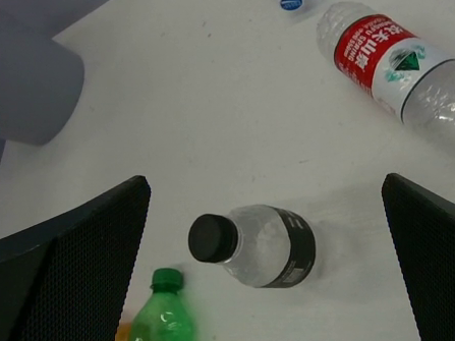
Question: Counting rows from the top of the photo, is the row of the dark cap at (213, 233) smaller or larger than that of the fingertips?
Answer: Larger

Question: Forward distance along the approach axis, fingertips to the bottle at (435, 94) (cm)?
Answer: 12.2 cm

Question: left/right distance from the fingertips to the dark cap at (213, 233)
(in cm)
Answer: Left: 3.6 cm

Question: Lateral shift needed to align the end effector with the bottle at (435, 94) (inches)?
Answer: Right: 4.8 in

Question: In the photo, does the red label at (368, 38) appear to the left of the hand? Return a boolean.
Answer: False

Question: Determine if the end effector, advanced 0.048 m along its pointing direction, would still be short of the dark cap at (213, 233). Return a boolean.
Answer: False

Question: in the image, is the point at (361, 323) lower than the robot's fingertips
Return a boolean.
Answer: True

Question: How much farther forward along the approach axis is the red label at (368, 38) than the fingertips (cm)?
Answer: 18.7 cm

